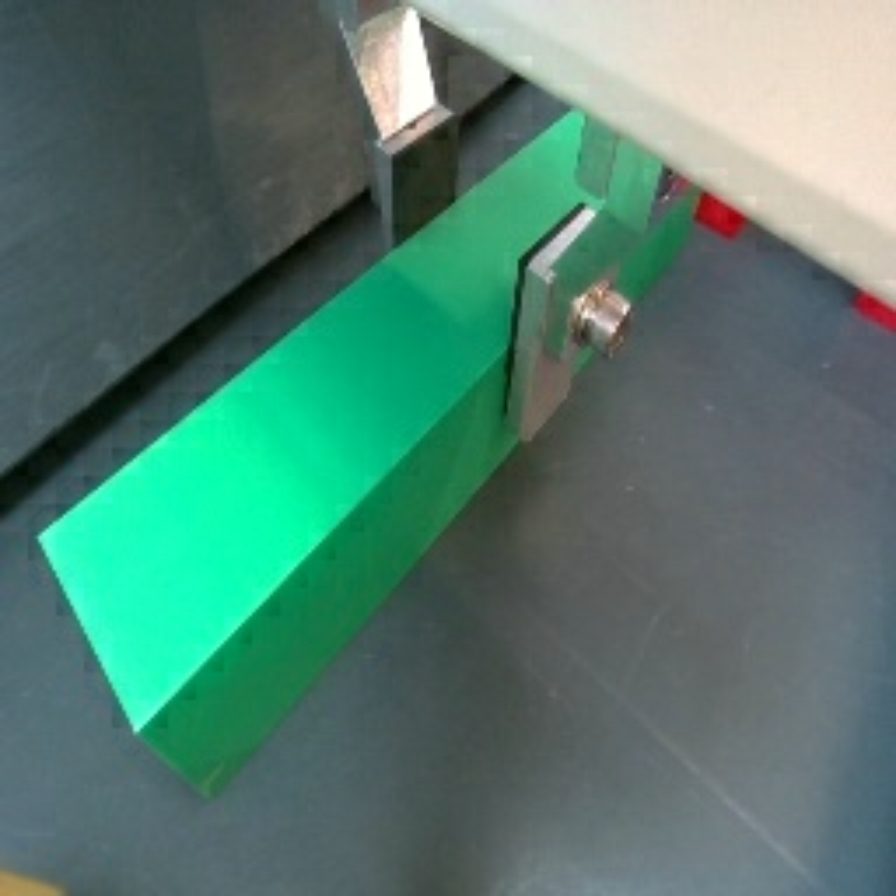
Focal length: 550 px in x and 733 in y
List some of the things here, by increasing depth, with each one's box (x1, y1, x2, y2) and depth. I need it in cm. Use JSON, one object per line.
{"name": "red object", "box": [854, 290, 896, 332], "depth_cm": 18.0}
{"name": "red object", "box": [696, 192, 746, 238], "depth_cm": 20.2}

